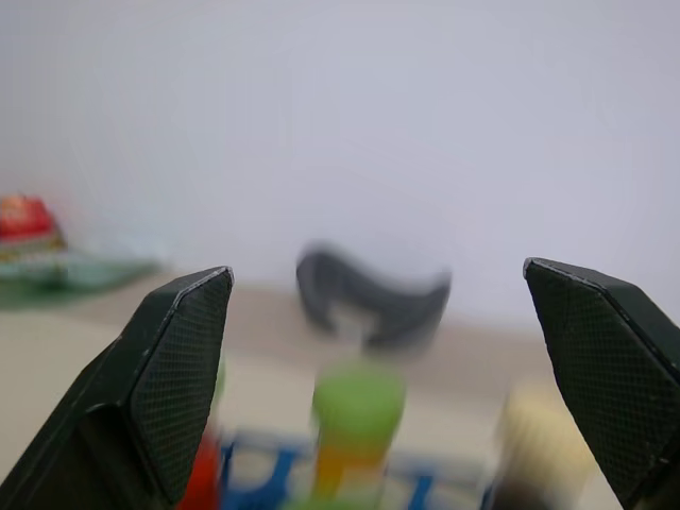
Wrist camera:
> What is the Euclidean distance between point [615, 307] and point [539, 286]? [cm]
They're about 2.4 centimetres apart.
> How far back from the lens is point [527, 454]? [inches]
6.2 inches.
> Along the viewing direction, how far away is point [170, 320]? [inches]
Approximately 2.7 inches.
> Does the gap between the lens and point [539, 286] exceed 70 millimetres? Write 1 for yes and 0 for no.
1
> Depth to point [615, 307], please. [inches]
Maybe 2.7 inches.
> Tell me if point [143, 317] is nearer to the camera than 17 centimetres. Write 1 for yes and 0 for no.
1
